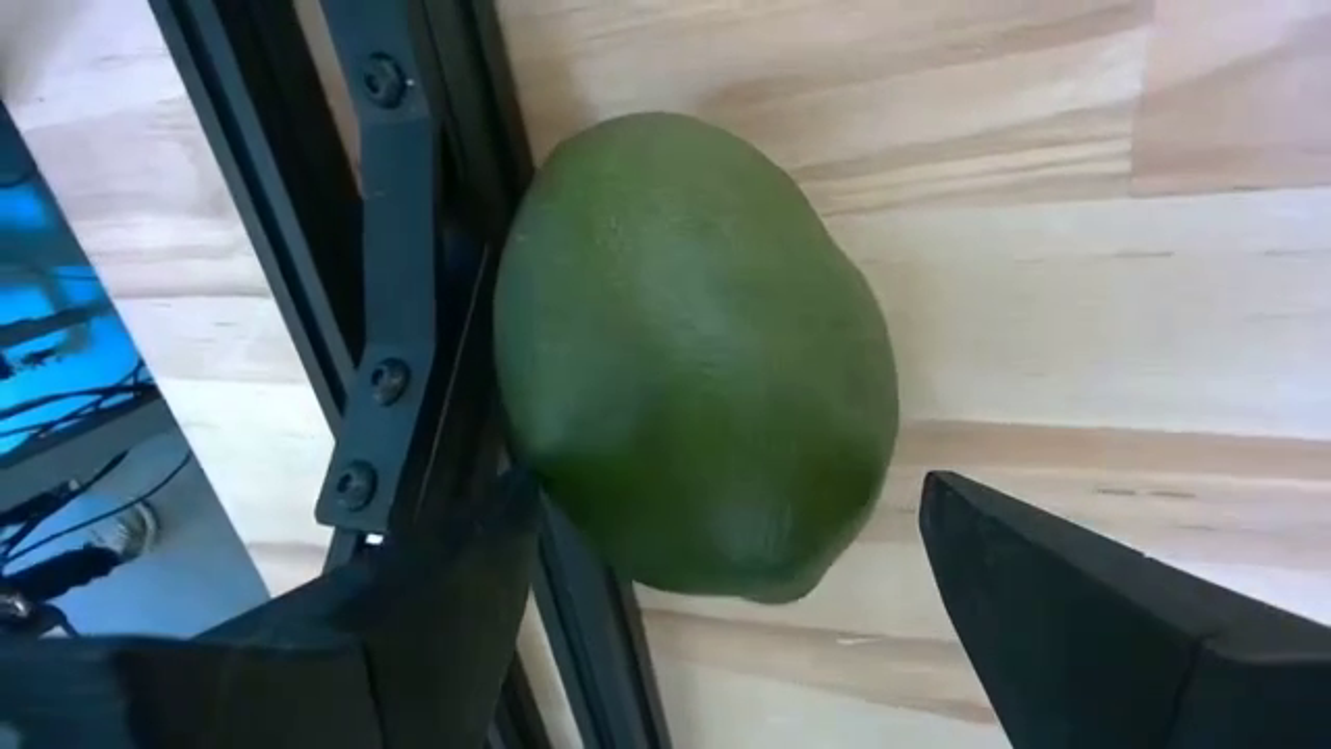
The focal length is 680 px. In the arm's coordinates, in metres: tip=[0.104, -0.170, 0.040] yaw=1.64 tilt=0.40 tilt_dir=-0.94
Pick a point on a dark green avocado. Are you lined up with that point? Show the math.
Dark green avocado: at (697, 354)
Going straight down, the gripper lands at: (733, 498)
Error right in the image ≈ -0.005 m
Error up in the image ≈ 0.028 m
Image right, in the arm's axes = (cos(yaw), sin(yaw)) = (cos(1.64), sin(1.64)) = (-0.069, 0.998)
Image up, in the arm's axes = (-sin(yaw), cos(yaw)) = (-0.998, -0.069)
Move = error right · image right + error up · image up = -0.005 · (-0.069, 0.998) + 0.028 · (-0.998, -0.069) = (-0.028, -0.007) m
New position = tip + move = (0.104, -0.170) + (-0.028, -0.007) = (0.076, -0.177) m
Length of the move = √((-0.028)² + (-0.007)²) = 0.029 m
Lined up (within 0.02 m)? 0.029 ≥ 0.02, so no
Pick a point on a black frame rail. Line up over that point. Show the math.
Black frame rail: at (427, 313)
Going straight down, the gripper lands at: (733, 498)
Error right in the image ≈ -0.051 m
Error up in the image ≈ 0.026 m
Image right, in the arm's axes = (cos(yaw), sin(yaw)) = (cos(1.64), sin(1.64)) = (-0.069, 0.998)
Image up, in the arm's axes = (-sin(yaw), cos(yaw)) = (-0.998, -0.069)
Move = error right · image right + error up · image up = -0.051 · (-0.069, 0.998) + 0.026 · (-0.998, -0.069) = (-0.022, -0.053) m
New position = tip + move = (0.104, -0.170) + (-0.022, -0.053) = (0.082, -0.223) m
Length of the move = √((-0.022)² + (-0.053)²) = 0.057 m
Lined up before the move (within 0.02 m)? 0.057 ≥ 0.02, so no
